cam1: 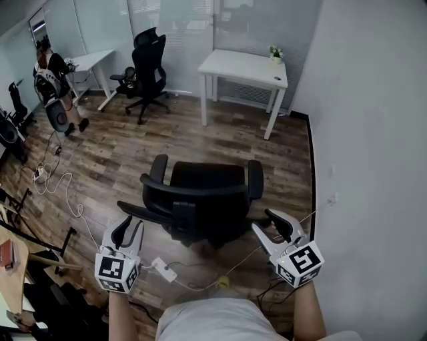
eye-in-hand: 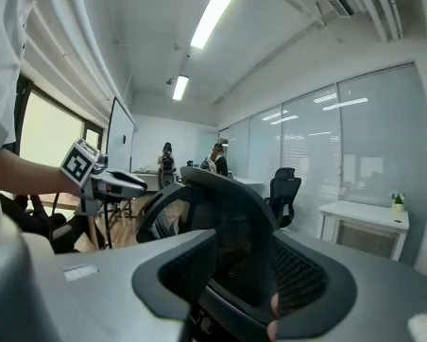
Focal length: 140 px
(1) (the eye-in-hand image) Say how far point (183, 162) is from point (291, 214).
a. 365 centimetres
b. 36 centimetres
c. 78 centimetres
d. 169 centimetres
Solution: a
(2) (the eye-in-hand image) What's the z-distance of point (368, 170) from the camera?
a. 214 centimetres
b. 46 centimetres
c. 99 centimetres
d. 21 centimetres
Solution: c
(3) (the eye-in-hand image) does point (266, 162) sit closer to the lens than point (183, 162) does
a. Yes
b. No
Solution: a
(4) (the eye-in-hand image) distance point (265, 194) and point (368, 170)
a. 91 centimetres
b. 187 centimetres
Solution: b
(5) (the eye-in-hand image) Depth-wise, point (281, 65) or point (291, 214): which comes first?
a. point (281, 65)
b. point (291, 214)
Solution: b
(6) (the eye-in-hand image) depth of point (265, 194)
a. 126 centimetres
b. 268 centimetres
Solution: b
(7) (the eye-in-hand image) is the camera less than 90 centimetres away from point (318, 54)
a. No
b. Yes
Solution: a
